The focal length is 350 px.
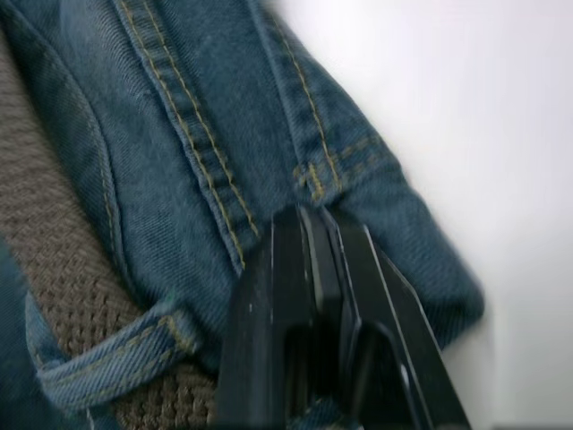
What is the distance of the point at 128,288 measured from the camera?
9.6 cm

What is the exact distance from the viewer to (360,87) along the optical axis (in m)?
0.10

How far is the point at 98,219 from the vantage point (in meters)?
0.10

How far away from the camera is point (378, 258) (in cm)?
6.7

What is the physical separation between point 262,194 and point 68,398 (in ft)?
0.22

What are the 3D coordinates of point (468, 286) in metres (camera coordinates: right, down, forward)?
(0.041, 0.016, 0.078)

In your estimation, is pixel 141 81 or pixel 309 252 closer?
pixel 309 252

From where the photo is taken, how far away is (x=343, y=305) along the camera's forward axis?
2.39 inches

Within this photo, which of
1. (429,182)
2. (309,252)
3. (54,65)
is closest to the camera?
(309,252)

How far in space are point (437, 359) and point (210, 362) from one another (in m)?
0.05

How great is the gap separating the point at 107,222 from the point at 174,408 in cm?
5.6

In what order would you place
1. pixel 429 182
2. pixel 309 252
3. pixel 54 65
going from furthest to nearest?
pixel 54 65 > pixel 429 182 > pixel 309 252

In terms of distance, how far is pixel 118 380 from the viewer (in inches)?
3.05

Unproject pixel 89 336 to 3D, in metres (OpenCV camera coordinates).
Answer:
(-0.047, 0.029, 0.084)

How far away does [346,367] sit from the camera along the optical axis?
0.195 feet

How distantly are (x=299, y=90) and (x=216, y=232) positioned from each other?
45 mm

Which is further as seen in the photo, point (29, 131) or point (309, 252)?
point (29, 131)

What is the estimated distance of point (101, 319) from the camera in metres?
0.09

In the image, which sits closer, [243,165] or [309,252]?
[309,252]

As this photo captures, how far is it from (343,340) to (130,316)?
0.06 m

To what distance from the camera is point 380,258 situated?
0.07m

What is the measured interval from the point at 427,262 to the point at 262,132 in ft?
0.18

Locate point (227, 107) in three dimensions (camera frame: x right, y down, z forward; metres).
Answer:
(-0.017, -0.031, 0.103)
